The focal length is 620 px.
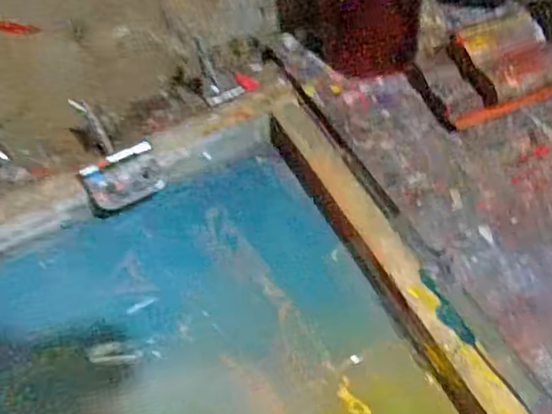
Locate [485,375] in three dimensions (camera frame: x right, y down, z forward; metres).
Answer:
(0.152, 0.122, 0.421)

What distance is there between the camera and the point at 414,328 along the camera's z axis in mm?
465

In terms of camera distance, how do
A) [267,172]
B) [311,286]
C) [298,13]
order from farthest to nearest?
[298,13] → [267,172] → [311,286]

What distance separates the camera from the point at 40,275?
0.56 meters

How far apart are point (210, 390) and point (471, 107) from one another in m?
0.35

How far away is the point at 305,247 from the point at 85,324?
18.7 centimetres

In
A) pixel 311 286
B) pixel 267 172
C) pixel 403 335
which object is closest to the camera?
pixel 403 335

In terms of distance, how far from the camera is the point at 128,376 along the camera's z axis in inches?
19.40

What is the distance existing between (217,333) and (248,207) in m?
0.13

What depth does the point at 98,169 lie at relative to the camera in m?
0.55

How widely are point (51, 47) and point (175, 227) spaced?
0.695ft

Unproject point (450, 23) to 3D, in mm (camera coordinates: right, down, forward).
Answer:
(198, -205, 687)

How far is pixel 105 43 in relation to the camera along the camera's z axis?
65.6 cm

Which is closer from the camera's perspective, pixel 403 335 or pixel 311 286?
pixel 403 335

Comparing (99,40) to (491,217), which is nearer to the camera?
(491,217)

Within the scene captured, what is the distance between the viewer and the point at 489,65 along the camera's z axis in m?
0.58

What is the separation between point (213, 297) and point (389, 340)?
151 mm

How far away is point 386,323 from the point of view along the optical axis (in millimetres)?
489

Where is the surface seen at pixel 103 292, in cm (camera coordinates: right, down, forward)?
(-13.7, 7.3, 54.1)

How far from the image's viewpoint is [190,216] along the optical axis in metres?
0.58

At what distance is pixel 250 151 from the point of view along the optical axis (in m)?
0.61

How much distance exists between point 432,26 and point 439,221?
0.27 metres
